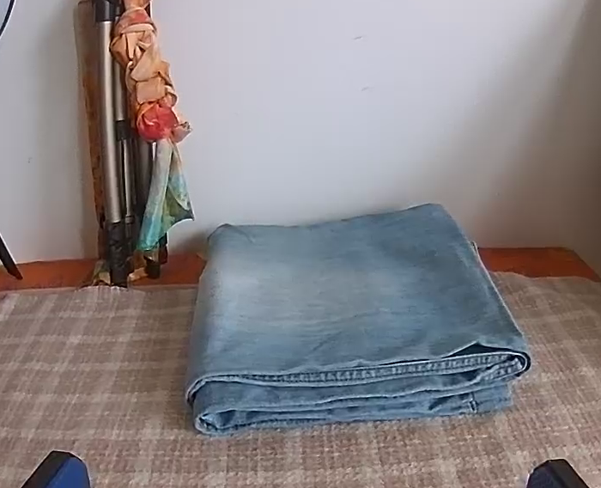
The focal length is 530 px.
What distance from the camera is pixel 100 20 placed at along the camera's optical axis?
1.404ft

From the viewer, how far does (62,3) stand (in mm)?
468

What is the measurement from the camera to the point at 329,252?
496mm

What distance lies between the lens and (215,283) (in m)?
0.431

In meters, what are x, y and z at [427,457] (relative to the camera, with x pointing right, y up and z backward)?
(0.082, -0.134, -0.312)

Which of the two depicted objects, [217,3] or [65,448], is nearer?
[65,448]

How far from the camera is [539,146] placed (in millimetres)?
560

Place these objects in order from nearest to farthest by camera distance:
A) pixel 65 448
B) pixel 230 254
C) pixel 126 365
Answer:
pixel 65 448 < pixel 126 365 < pixel 230 254

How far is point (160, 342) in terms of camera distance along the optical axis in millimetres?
430

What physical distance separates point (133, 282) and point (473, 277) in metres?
0.333

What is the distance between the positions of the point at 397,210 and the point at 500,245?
0.538 feet

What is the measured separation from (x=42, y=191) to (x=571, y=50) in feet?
2.012

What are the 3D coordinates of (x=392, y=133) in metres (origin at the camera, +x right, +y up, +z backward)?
(0.097, 0.118, -0.550)

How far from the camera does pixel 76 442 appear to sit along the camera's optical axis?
12.67 inches

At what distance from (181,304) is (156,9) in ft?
0.962

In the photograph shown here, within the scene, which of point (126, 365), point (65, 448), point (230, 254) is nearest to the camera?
point (65, 448)

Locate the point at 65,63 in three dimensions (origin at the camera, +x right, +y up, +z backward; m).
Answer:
(-0.243, 0.194, -0.496)

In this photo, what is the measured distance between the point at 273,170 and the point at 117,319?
0.223 m

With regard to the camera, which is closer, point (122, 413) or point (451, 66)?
point (122, 413)

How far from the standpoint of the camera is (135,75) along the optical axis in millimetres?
445

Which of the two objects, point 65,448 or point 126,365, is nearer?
point 65,448

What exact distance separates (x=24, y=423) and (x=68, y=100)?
33.6 cm

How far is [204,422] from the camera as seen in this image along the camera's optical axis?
0.335 m
